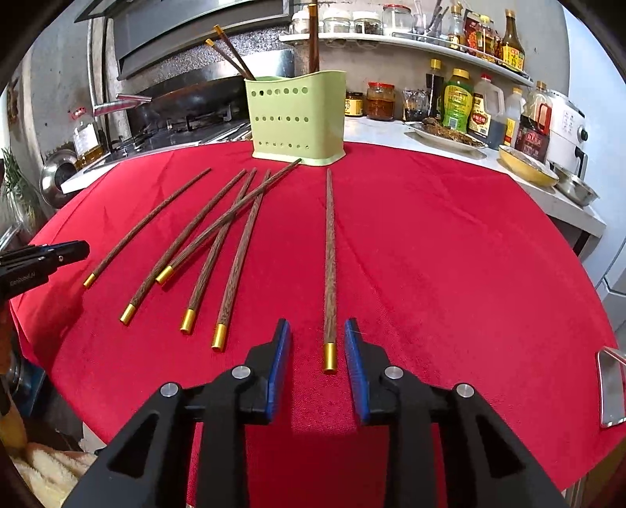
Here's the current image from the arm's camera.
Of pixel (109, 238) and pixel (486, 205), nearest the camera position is pixel (109, 238).
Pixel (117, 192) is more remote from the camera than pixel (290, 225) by 10.6 centimeters.
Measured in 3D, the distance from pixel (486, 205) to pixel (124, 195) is 55.0 centimeters.
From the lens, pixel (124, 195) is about 30.2 centimeters away.
